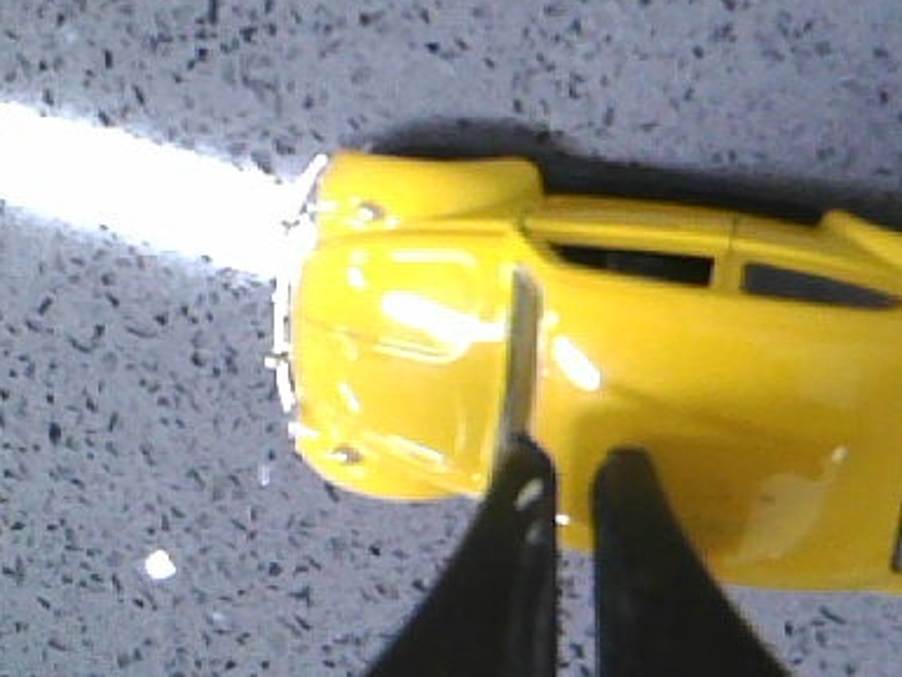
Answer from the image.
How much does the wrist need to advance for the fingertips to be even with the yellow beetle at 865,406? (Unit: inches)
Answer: approx. 0.6 inches
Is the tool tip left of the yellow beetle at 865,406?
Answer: yes
